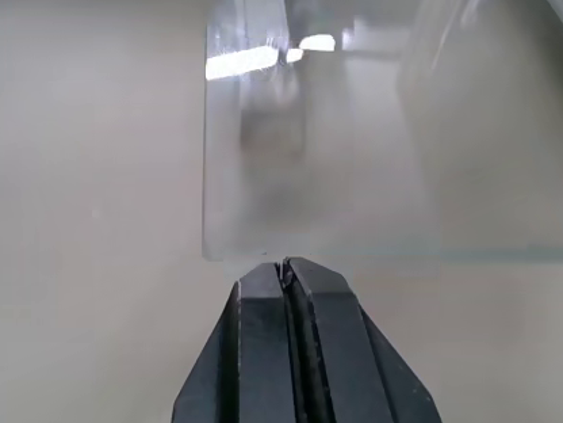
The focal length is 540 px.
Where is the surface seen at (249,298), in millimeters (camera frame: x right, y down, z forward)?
(-5, 13, 77)

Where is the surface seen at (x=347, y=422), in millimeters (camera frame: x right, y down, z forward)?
(7, 24, 59)

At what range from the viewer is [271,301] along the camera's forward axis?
76 millimetres

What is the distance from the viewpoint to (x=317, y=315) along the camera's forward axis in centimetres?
7.2

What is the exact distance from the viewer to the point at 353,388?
0.206ft

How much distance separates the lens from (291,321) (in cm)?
7.5

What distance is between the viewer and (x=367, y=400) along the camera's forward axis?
6.2cm

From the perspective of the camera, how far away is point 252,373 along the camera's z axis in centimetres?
6.4

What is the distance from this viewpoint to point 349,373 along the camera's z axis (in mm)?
64

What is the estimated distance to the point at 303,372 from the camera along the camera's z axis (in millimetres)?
67

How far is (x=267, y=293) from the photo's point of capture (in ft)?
0.26
